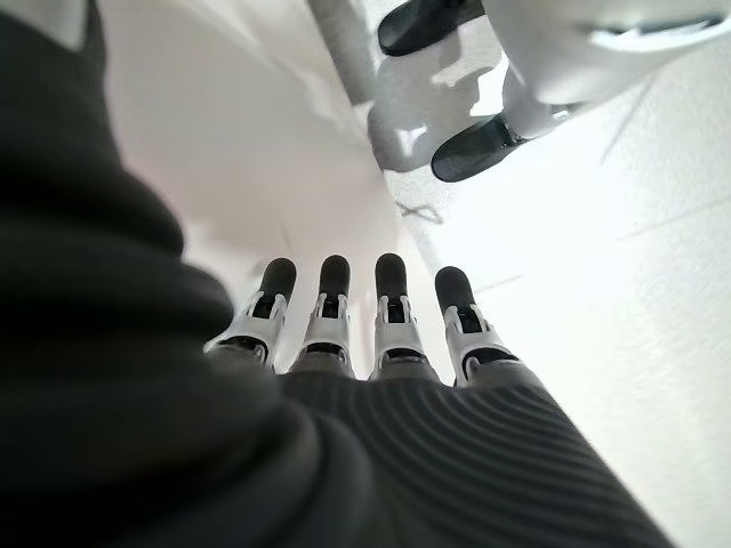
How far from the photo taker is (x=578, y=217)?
45.6cm

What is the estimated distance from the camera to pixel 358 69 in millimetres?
506

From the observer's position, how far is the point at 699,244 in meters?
0.42

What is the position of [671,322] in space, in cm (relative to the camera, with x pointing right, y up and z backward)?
(44.0, -6.2, -44.2)

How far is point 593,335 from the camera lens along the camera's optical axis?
1.552 feet

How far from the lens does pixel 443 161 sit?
0.47 meters

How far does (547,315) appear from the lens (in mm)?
485

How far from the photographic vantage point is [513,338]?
0.50m

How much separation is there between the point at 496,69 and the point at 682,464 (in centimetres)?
60.6

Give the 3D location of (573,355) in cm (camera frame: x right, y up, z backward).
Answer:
(33.8, -11.4, -48.3)

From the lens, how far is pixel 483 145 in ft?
1.47

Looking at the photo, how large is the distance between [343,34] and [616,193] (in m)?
0.44

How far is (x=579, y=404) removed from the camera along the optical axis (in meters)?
0.49

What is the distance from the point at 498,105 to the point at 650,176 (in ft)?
0.69

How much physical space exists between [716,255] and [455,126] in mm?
367

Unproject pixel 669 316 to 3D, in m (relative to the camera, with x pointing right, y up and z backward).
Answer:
(0.438, -0.054, -0.441)

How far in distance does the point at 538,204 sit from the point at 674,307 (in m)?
0.22

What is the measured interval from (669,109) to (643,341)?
299mm
